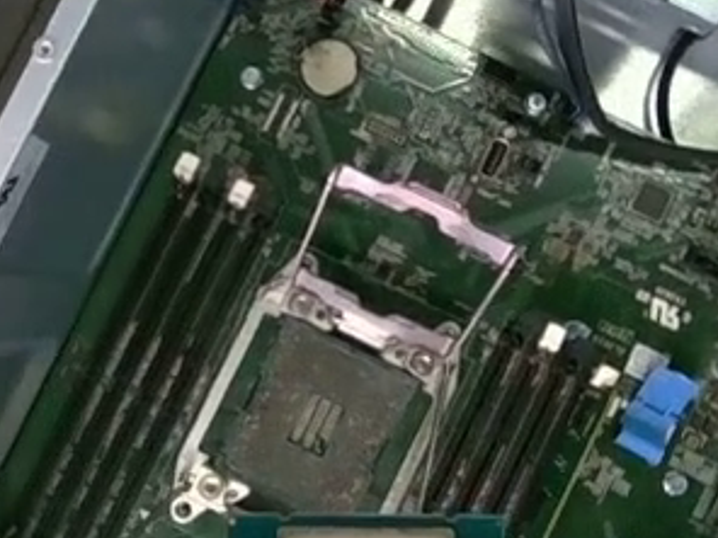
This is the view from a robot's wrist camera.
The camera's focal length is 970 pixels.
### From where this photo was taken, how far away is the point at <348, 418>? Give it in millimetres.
331

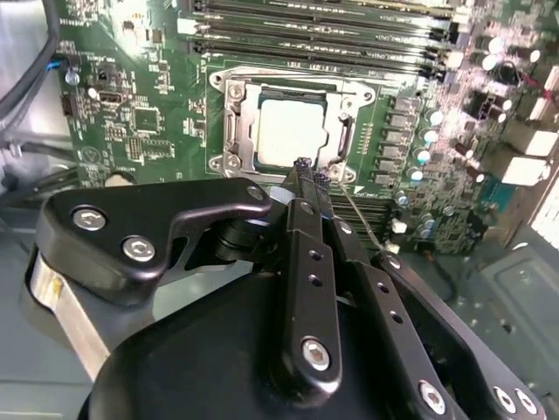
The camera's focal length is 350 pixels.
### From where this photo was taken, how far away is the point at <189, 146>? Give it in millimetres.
233

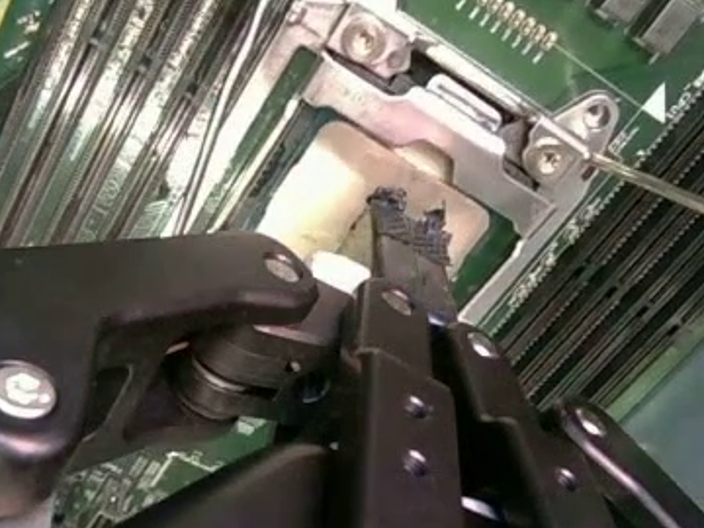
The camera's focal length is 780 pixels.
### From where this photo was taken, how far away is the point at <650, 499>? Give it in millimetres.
106

